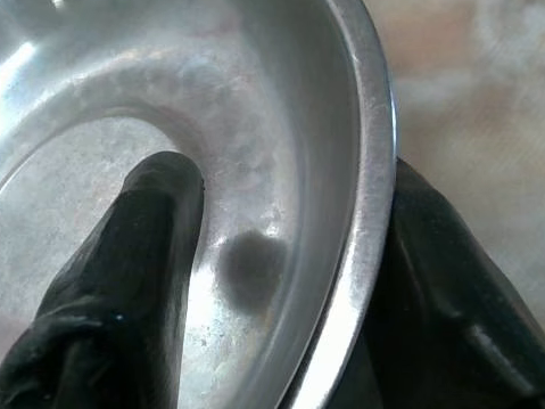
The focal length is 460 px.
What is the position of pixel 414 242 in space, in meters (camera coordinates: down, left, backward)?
(0.005, -0.019, -0.063)

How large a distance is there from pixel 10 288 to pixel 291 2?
0.387ft

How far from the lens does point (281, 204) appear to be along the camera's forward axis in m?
0.113

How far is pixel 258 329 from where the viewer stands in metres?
0.102

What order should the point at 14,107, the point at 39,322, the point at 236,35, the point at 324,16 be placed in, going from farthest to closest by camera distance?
the point at 14,107 > the point at 236,35 > the point at 324,16 > the point at 39,322

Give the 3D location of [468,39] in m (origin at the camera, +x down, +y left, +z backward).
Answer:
(-0.043, -0.052, -0.125)

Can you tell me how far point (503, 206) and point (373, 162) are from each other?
4.7 cm

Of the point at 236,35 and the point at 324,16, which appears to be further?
the point at 236,35

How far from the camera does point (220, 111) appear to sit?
0.134 meters

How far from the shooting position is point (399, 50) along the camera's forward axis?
0.425ft

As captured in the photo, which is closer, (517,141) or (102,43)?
(517,141)

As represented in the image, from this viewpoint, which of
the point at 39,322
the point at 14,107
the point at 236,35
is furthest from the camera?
the point at 14,107

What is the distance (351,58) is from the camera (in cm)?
8.5

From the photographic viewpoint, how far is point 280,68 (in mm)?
121

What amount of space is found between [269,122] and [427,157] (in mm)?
41

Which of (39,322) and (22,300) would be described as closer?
(39,322)

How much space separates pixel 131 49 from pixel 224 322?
0.104m

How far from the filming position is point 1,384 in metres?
0.059

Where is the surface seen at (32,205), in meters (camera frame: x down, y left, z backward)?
(0.000, 0.082, -0.154)

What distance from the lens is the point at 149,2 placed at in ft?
0.496

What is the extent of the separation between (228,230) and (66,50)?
0.106 m

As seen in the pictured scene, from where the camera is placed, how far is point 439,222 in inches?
2.58
